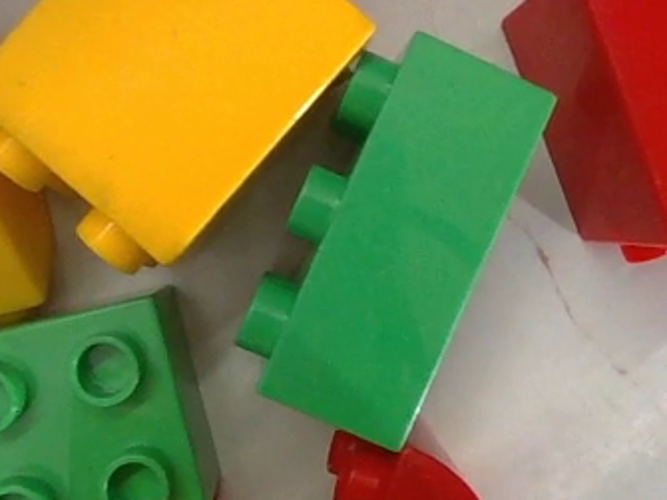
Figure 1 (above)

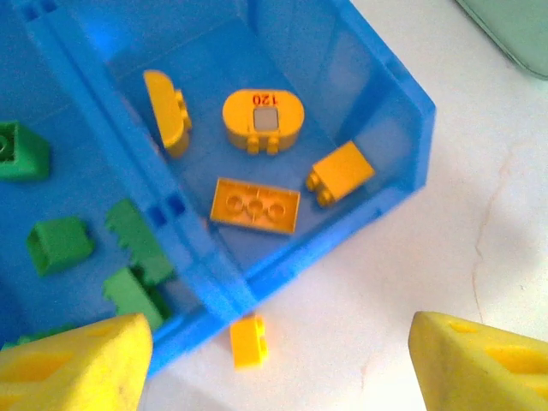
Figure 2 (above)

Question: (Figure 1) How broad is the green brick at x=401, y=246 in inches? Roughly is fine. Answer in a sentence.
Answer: My estimate is 1 in.

